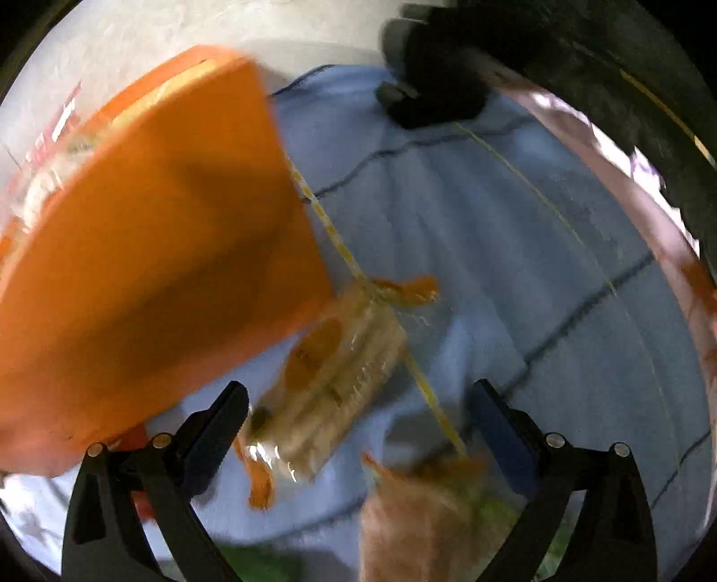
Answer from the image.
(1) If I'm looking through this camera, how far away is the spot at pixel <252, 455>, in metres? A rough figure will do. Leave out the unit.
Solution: 0.09
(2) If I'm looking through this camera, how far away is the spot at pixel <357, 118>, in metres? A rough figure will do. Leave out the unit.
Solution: 0.20
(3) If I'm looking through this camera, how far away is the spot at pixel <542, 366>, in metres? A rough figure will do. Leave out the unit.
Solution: 0.11
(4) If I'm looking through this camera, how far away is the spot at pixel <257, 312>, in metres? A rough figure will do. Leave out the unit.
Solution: 0.10
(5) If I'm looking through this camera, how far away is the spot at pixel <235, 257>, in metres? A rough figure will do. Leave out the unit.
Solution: 0.08
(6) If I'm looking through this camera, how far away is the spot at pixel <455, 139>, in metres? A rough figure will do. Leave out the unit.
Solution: 0.19
